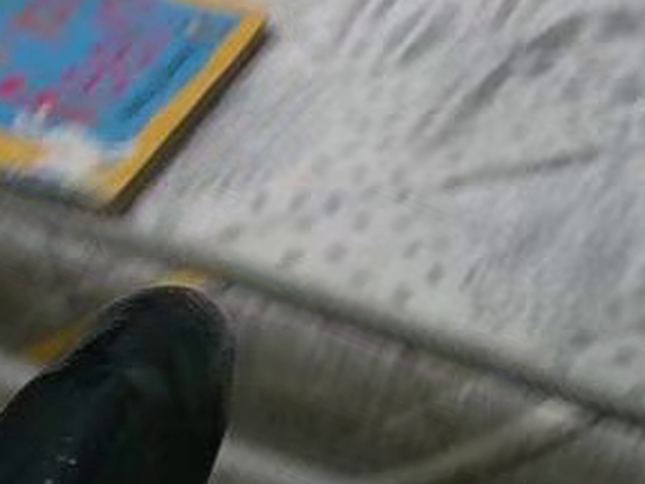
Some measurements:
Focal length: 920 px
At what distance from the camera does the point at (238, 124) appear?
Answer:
42.7 centimetres
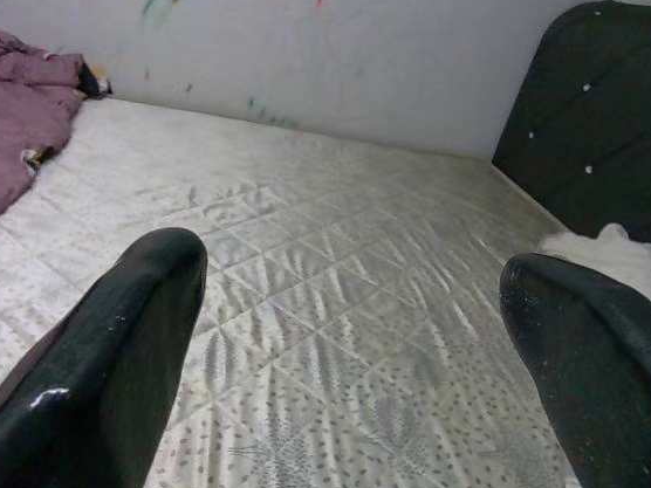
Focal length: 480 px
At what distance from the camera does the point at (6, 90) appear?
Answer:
113.2 centimetres
